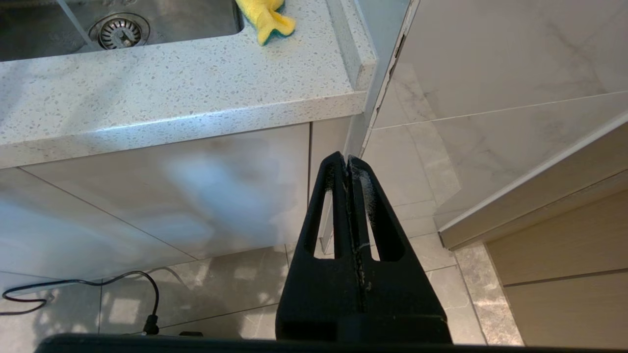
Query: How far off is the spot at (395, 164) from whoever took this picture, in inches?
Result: 17.8
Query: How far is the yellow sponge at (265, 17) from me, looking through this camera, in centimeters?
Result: 31.5
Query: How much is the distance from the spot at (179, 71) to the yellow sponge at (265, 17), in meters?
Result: 0.101
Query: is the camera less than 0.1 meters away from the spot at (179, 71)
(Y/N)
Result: N.
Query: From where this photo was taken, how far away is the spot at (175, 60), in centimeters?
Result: 31.4
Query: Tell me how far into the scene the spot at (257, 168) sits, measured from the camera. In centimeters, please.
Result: 46.4
